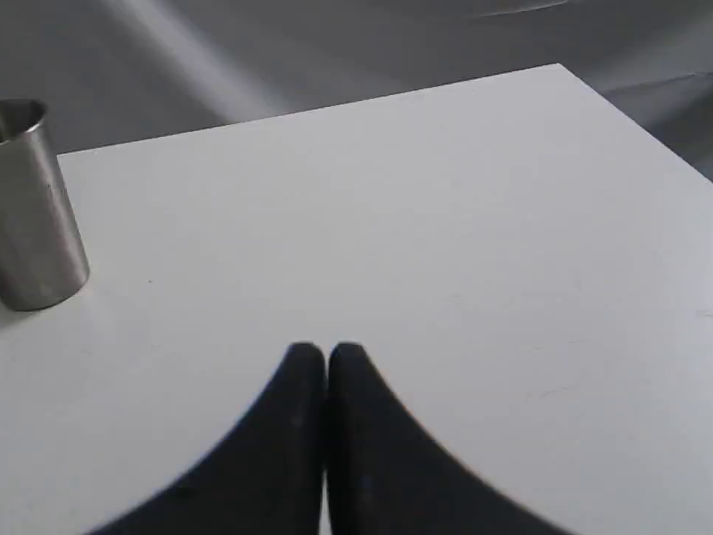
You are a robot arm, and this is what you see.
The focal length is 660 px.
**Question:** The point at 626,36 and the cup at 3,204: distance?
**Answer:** 128.8 cm

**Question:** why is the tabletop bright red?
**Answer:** it's not red, it's white

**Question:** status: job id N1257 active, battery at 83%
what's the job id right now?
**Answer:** the job id is N1257.

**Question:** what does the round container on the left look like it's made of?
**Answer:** shiny metal, maybe steel

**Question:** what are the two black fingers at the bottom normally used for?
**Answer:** gripping and picking things up

